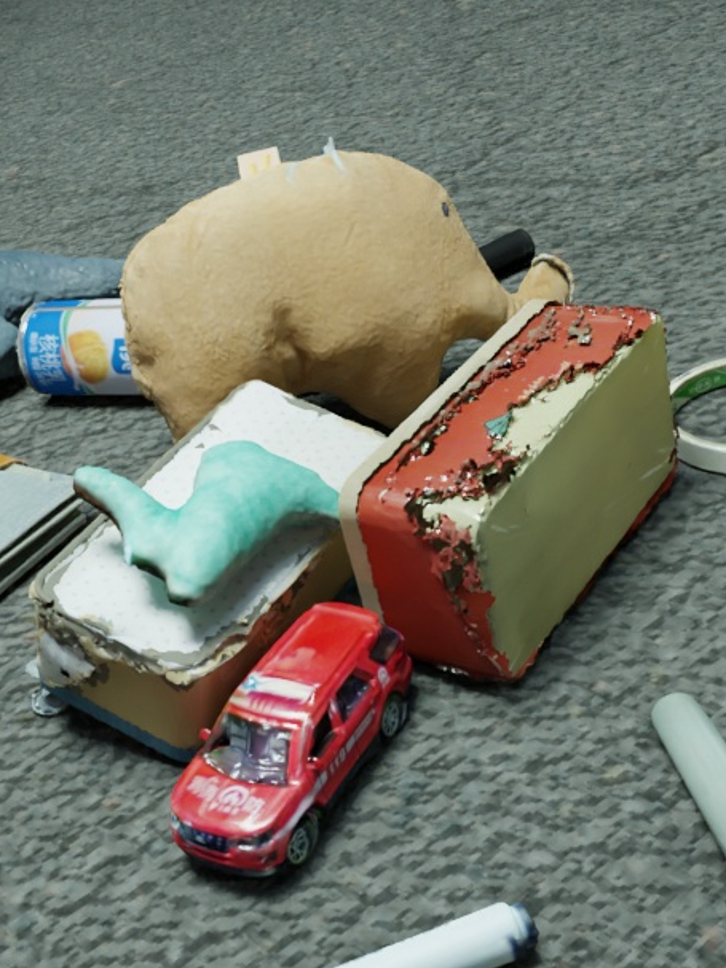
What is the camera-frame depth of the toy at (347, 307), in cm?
70.7
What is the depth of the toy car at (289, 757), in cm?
53.3
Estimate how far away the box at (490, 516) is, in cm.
58.7
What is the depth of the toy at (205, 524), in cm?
55.5
